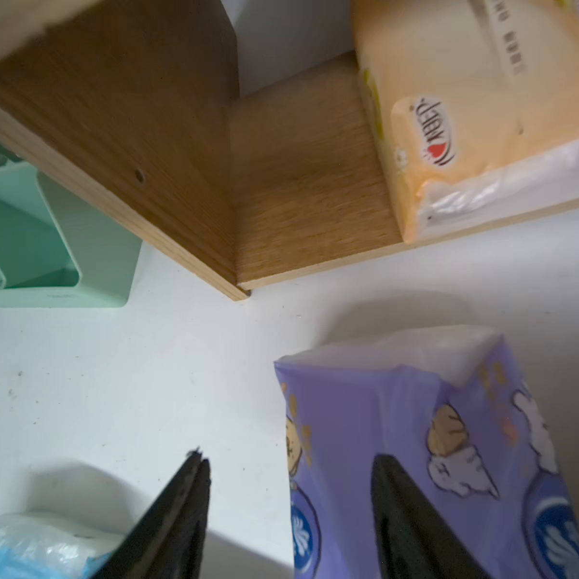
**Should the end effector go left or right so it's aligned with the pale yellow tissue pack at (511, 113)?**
Right

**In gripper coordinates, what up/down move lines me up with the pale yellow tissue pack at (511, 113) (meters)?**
0.088 m up

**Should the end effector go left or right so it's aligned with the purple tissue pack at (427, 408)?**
Right

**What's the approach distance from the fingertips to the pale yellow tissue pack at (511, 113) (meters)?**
0.076 m

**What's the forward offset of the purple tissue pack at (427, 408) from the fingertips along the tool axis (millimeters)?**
32 mm

